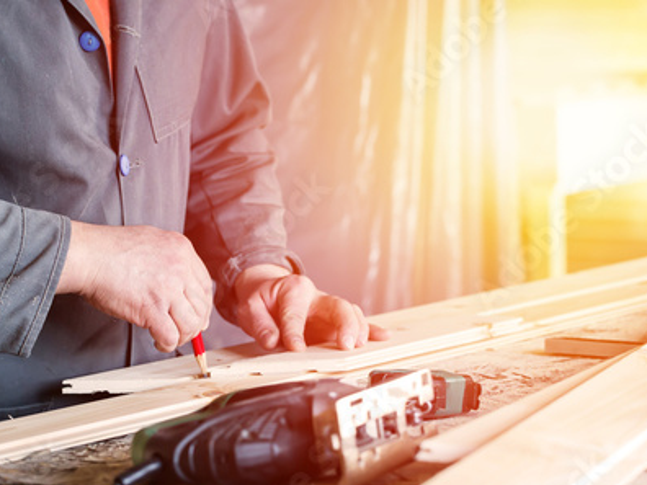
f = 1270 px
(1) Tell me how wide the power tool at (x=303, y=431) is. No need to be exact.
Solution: About 0.07 m
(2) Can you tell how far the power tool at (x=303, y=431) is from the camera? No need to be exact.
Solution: About 0.85 m
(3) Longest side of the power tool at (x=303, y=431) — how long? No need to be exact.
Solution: About 0.23 m
